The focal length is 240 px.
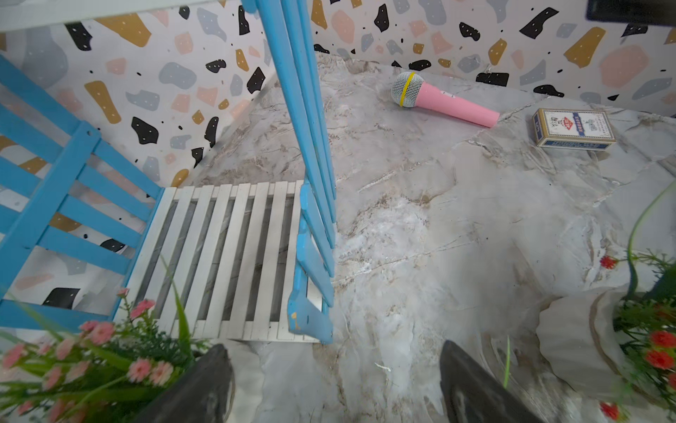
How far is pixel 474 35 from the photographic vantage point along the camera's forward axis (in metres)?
0.433

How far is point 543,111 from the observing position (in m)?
0.370

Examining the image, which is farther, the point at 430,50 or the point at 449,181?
the point at 430,50

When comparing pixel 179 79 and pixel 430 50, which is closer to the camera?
pixel 179 79

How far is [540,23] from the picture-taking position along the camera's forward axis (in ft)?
1.268

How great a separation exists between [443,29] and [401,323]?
494 millimetres

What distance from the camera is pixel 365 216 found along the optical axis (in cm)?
34.4

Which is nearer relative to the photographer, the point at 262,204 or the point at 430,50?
the point at 262,204

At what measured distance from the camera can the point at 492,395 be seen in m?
0.066

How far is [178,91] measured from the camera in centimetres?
40.0

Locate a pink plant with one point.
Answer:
(98,348)

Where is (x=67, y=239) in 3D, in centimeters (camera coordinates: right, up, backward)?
(-30.6, -2.1, -27.1)

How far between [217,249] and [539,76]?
632 millimetres

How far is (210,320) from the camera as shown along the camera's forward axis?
28.9 cm

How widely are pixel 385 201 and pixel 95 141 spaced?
38.9 cm

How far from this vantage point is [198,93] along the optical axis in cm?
43.3

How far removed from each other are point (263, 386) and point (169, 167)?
373mm

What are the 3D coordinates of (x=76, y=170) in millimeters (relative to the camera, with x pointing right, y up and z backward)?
(-301, 54, -276)
